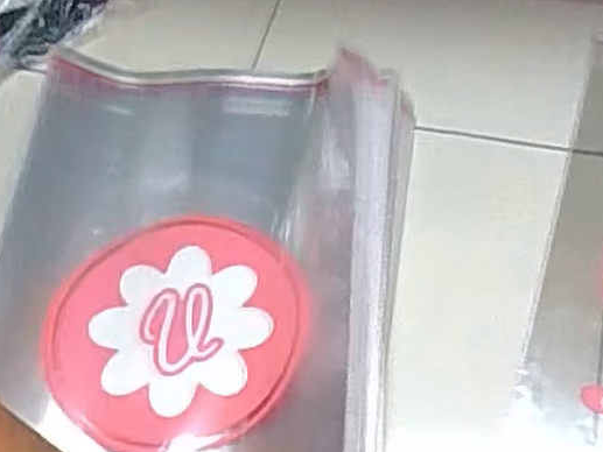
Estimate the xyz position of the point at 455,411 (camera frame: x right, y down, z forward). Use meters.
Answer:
(0.099, 0.119, 0.522)

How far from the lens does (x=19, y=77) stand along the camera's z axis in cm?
71.8

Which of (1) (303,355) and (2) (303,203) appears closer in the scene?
(1) (303,355)

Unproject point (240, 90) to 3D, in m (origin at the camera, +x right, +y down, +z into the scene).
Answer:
(-0.044, -0.102, 0.637)

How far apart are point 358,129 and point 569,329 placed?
20.9 centimetres

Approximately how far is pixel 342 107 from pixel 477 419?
246 mm

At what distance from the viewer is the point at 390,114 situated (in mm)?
620

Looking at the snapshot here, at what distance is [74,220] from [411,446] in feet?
1.10

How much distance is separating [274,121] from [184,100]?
7.0 centimetres

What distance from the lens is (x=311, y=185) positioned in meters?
0.65

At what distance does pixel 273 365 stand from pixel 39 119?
0.29 meters

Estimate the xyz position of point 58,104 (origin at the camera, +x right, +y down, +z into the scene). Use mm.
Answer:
(-183, -93, 664)

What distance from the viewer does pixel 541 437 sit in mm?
506

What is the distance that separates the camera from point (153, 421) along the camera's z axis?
0.52m

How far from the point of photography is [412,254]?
1.937ft

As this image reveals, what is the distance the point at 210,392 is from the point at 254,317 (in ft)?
0.18

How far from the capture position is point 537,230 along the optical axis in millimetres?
579

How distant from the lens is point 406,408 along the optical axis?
52.9cm

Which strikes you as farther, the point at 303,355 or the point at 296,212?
the point at 296,212

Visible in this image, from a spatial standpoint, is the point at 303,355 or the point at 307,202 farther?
the point at 307,202

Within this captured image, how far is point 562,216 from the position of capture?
0.59m
